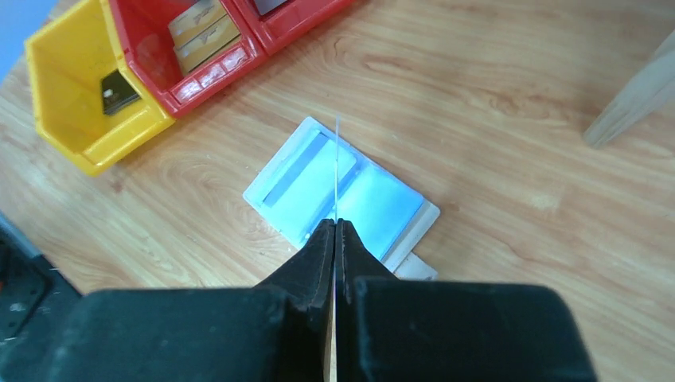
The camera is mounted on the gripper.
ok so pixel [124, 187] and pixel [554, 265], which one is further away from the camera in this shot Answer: Pixel [124, 187].
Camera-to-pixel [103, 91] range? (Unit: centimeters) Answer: Roughly 44.4 cm.
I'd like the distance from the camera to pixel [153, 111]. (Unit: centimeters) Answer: The depth is 35.3 cm.
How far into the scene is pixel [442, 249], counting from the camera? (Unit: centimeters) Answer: Estimated at 27.2 cm.
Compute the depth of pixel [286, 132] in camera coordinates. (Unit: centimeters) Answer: Somewhere near 34.8 cm.
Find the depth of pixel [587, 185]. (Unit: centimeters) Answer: It's roughly 25.3 cm from the lens.
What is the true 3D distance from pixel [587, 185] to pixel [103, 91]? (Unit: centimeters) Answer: Looks like 54.3 cm.
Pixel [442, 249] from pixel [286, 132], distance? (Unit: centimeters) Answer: My estimate is 18.8 cm.
